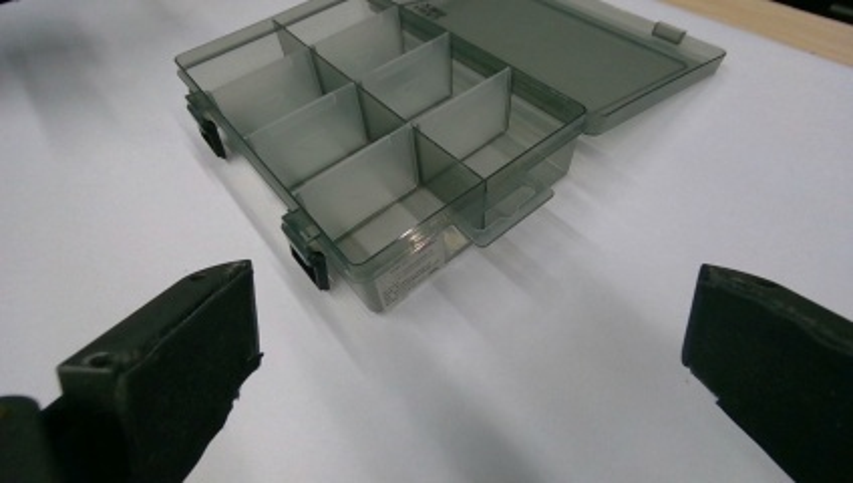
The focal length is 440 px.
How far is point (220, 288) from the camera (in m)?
0.074
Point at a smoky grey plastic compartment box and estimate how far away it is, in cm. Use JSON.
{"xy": [415, 129], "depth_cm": 19.9}
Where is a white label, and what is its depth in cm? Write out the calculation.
Pixel: (403, 276)
Endpoints: (381, 295), (442, 248)
Size in pixels = sqrt((442 - 381)**2 + (295 - 248)**2) = 77 px
Real size ~ 3.2 cm
Distance from the camera = focal length * real size / size in pixels = 440 * 3.2 / 77 = 18.3 cm
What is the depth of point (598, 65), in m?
0.281
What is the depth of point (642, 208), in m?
0.213
